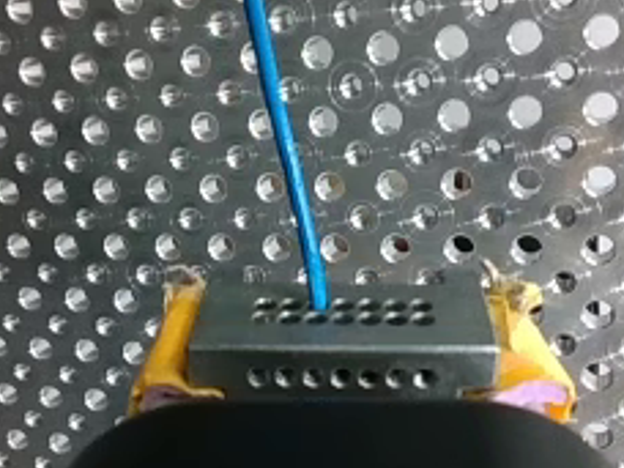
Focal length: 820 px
> Quick one: depth of the grey connector at (338, 327)?
It's about 11.6 centimeters away.
> Which is the more faraway one, the spot at pixel (417, 99) or the spot at pixel (86, 239)?
The spot at pixel (86, 239), it's more distant.
> Camera distance of the spot at pixel (584, 190)?
I'd estimate 23.1 centimeters.
> depth from camera for the spot at pixel (483, 182)
About 24.0 centimeters from the camera.
